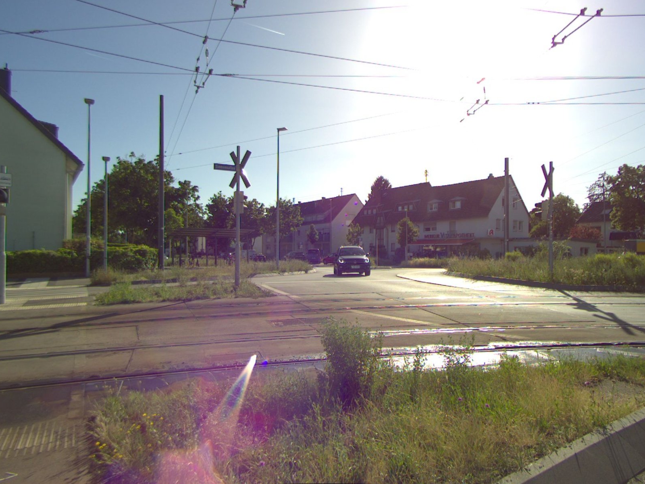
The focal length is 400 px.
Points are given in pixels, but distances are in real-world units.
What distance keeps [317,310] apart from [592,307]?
673cm

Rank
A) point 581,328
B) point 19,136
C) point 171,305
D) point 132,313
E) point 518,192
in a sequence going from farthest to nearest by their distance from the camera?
point 518,192
point 19,136
point 171,305
point 132,313
point 581,328

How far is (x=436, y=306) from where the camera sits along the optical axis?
9690 millimetres

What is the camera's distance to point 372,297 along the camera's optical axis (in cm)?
1128

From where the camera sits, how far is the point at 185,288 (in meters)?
13.0

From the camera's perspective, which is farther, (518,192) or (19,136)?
(518,192)

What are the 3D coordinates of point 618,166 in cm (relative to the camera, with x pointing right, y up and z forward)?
(3404, 837, 4534)

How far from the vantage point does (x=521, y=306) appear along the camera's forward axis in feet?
32.2

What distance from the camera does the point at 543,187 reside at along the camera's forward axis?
1559 cm

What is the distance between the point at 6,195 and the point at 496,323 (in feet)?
87.6

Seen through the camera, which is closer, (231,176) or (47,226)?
(231,176)

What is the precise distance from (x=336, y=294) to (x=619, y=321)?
6.94 m

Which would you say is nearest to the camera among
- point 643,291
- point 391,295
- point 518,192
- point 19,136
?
point 391,295

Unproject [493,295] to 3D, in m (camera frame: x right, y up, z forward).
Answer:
(5.06, -1.52, 11.64)

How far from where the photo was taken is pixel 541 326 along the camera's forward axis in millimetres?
7380

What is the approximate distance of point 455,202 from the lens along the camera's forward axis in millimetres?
51912

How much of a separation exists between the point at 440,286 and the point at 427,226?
42495 mm

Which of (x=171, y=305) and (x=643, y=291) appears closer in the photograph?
(x=171, y=305)

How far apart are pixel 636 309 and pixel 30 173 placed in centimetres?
2926

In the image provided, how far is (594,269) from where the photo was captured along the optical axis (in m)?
14.7

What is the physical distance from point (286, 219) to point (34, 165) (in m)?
46.1

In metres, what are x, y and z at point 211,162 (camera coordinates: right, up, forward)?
(-3.65, 2.50, 13.12)

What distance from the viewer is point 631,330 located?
23.2 feet
